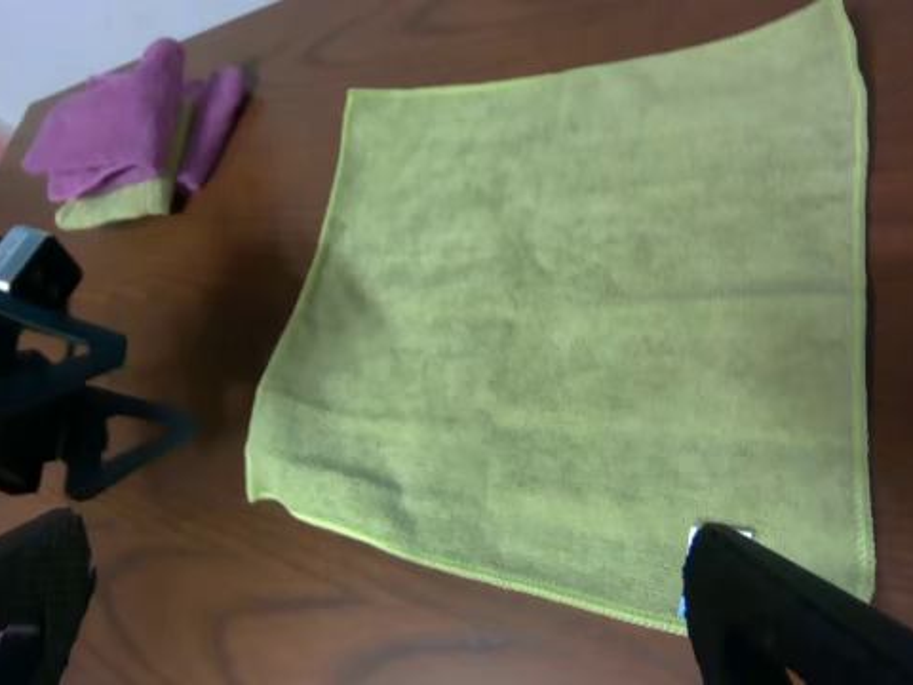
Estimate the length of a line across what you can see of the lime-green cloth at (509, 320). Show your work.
Actual size ≈ 29.8 cm
Edges: (290, 325), (864, 313)
Size in pixels = √((864 − 290)² + (325 − 313)²) = 574 px
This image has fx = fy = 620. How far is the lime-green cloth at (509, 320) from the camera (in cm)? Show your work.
Depth = focal length × actual size / size in pixels = 620 × 29.8 / 574 = 32.2 cm
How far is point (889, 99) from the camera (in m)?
0.278
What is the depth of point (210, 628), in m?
0.355
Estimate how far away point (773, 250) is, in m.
0.272
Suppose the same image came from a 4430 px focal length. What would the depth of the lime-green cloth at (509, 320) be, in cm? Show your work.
Depth = focal length × actual size / size in pixels = 4430 × 29.8 / 574 = 230.0 cm
